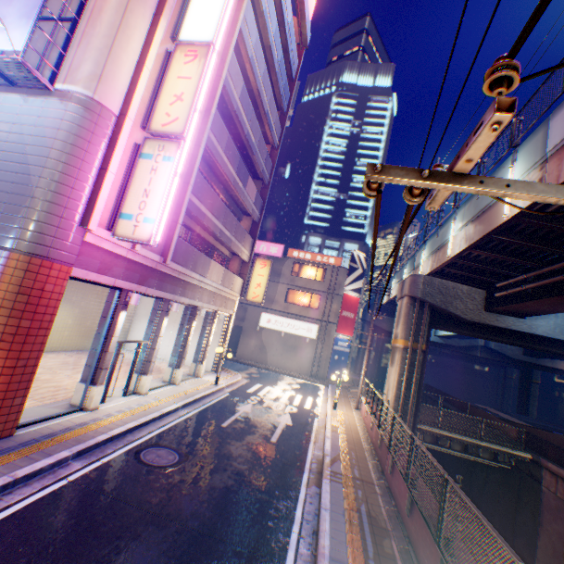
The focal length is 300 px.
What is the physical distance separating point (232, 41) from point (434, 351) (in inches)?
3320

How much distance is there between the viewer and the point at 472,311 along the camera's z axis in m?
17.5

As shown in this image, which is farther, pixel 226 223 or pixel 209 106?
pixel 226 223

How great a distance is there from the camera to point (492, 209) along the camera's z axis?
11.0 meters

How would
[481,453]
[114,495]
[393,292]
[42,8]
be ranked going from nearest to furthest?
[114,495]
[42,8]
[481,453]
[393,292]

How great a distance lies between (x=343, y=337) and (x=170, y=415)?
22768 millimetres

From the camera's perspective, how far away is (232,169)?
1659 cm

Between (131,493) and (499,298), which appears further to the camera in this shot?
(499,298)

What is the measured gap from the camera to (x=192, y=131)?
9.40m

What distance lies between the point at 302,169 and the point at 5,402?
6488cm

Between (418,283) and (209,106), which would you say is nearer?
(209,106)

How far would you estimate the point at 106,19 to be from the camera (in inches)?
329

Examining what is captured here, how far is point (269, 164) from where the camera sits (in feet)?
74.5

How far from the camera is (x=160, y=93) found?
9.69m

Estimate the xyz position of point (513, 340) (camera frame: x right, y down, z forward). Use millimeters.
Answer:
(14264, 3580, 18121)

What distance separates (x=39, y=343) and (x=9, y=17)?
836 centimetres

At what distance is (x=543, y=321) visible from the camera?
1677cm

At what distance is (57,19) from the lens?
7.86 m

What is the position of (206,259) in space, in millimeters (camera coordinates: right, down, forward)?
(-3984, -1180, 15607)

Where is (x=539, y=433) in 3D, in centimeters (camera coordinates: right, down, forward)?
(1930, 1136, 2208)

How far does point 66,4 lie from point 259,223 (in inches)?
618

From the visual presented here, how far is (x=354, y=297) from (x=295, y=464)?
23729 mm

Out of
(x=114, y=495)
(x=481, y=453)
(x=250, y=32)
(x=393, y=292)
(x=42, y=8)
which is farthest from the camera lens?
(x=393, y=292)
